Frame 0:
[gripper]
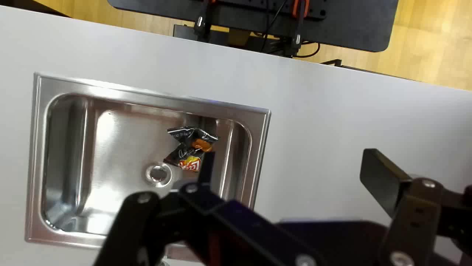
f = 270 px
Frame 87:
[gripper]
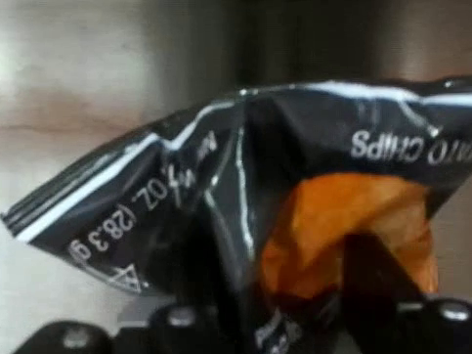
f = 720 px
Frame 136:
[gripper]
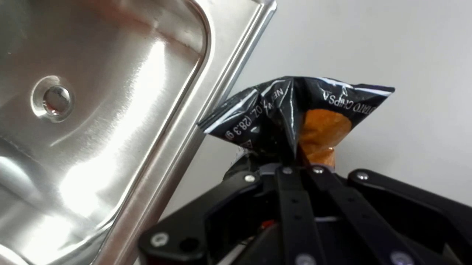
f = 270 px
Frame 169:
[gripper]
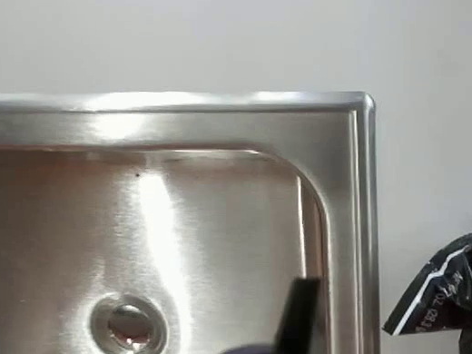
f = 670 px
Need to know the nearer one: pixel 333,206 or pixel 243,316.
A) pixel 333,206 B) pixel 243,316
A
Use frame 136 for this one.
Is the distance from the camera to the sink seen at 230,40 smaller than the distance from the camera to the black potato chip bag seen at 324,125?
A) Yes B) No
B
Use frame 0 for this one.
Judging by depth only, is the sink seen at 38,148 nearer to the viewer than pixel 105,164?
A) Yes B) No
A
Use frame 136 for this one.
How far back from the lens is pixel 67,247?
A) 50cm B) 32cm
B
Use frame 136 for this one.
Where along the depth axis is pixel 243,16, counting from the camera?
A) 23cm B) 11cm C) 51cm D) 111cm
A
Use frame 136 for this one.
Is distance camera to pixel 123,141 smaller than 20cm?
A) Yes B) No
B
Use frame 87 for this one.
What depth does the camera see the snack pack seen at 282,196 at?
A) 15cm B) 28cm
A
